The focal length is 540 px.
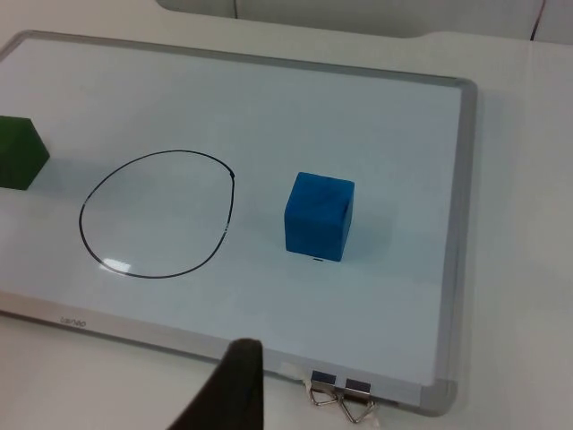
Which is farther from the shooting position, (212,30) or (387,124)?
(212,30)

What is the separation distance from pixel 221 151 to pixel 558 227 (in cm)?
31.8

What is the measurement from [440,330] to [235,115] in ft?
1.039

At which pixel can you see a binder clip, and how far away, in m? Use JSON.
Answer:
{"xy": [340, 398], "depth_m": 0.382}

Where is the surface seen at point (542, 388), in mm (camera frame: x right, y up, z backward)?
(178, -110, -383)

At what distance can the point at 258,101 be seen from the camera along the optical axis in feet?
1.975

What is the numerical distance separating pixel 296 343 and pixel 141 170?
0.244 metres

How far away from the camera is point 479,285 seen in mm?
440

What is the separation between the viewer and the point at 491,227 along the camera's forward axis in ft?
1.565

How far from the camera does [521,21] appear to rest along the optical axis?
26.11 inches

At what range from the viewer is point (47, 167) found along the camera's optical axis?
0.548 metres

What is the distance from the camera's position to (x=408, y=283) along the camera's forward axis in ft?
1.437

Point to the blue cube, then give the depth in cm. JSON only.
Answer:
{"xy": [320, 216], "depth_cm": 42.2}

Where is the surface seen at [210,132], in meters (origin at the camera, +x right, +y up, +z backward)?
(-0.078, 0.103, -0.572)

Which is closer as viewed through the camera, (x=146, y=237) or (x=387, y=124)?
(x=146, y=237)

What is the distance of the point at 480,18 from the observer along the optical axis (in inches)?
26.59

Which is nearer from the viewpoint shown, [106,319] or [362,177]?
[106,319]

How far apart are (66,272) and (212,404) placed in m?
0.409

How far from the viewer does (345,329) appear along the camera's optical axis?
41.4 cm
